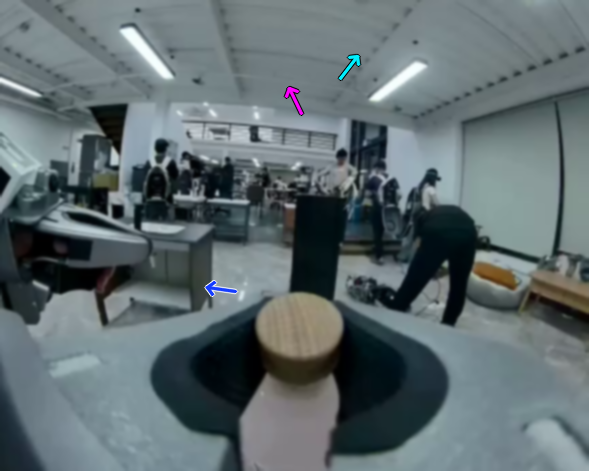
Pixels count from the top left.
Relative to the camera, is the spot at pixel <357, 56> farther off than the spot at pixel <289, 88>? no
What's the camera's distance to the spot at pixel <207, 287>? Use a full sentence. The spot at pixel <207, 287> has a depth from the camera of 1.63 metres.
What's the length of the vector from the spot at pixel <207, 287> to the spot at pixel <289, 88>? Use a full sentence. The distance separating the spot at pixel <207, 287> and the spot at pixel <289, 88> is roughly 3.63 metres.
